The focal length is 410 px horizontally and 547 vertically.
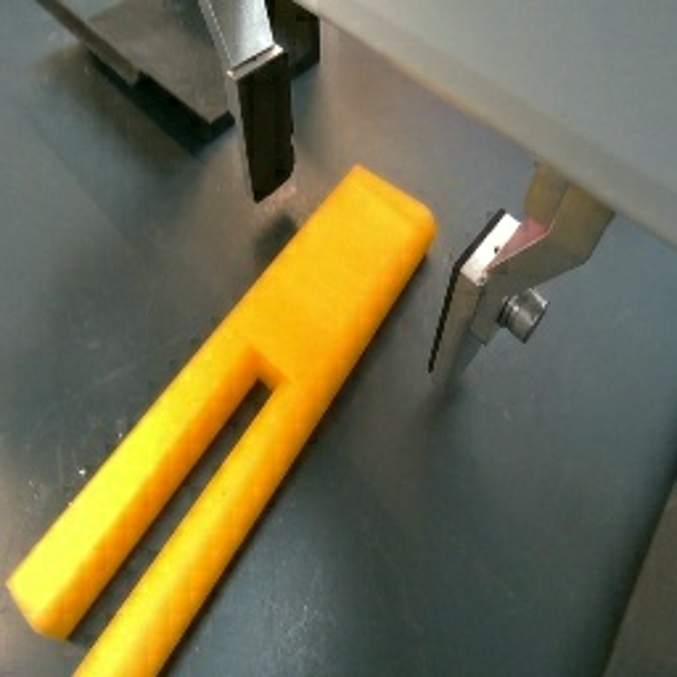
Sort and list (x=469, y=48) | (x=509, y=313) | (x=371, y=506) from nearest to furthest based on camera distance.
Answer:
(x=469, y=48) < (x=509, y=313) < (x=371, y=506)

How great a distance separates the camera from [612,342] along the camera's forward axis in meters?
0.15

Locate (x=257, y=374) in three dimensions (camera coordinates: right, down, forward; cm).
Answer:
(-2.3, 0.9, 13.3)

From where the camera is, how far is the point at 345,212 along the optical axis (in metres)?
0.15

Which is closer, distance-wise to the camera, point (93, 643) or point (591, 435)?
point (93, 643)

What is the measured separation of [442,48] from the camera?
65 mm

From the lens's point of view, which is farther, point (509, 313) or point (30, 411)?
point (30, 411)

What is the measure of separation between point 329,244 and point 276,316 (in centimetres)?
3.0

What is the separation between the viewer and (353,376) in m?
0.14

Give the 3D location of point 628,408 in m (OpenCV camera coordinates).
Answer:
(0.099, 0.017, 0.135)

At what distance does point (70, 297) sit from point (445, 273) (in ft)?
0.48

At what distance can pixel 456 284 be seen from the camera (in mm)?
103

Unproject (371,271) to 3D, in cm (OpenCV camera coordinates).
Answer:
(1.4, -1.7, 14.3)

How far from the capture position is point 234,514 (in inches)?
4.30

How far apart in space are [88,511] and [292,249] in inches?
3.40

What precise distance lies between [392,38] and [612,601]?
12.0cm

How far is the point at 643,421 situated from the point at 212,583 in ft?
0.45

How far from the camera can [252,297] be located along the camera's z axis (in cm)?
13.8

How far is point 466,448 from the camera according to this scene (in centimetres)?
13.0

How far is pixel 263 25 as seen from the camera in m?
0.14

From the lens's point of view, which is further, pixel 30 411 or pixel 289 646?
pixel 30 411

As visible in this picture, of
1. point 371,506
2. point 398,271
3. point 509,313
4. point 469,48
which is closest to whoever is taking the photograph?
point 469,48
